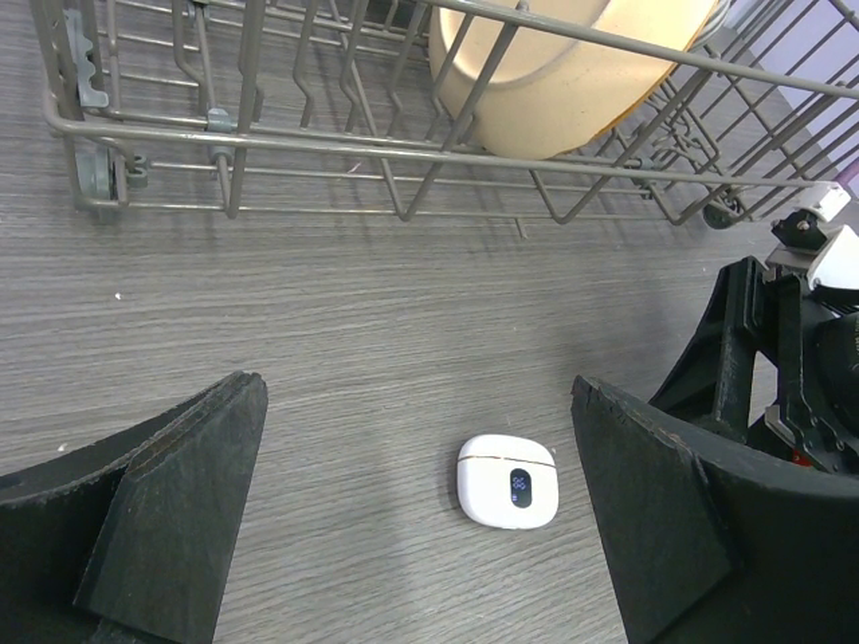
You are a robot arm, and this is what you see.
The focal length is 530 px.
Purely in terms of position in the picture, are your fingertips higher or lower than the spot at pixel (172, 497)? higher
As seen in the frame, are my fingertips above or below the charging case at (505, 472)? above
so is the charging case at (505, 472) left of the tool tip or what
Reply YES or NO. NO
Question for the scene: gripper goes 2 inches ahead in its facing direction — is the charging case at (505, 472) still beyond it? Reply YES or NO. NO
